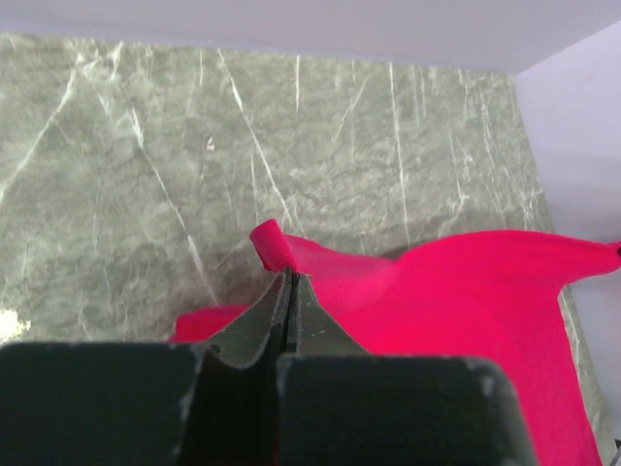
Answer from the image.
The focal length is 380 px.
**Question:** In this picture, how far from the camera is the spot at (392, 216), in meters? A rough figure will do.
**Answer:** 0.45 m

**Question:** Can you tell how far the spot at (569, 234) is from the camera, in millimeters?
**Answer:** 682 mm

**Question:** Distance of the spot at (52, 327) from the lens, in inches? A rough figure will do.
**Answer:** 10 in

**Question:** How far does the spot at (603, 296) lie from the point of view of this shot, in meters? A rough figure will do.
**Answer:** 0.65 m

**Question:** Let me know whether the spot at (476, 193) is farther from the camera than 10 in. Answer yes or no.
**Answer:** yes

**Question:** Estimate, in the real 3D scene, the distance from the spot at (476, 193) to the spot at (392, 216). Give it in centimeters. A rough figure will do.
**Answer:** 19 cm

